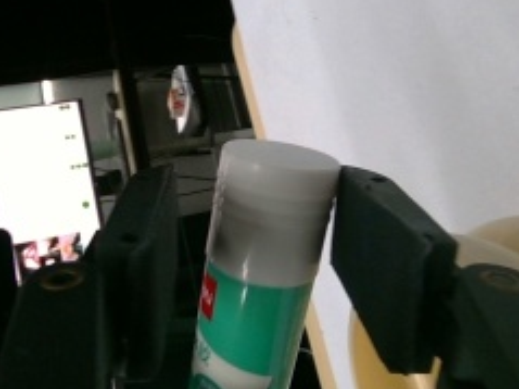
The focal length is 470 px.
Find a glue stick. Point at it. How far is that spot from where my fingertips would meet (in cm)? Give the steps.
Where the fingertips would meet: pixel (267, 208), depth ≈ 11.2 cm
Glue stick: pixel (274, 174), depth ≈ 9.4 cm
Ahead = object depth - fingertip depth = 9.4 - 11.2 = -1.8 cm
Right of the fingertips ≈ 0.0 cm
Down from the fingertips ≈ -0.7 cm
Straight-line distance = √(ahead² + right² + down²) = √((-1.8)² + 0.0² + (-0.7)²) = 1.9 cm
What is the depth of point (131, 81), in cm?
125.0
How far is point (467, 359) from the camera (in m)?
0.067
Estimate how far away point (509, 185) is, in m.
0.210
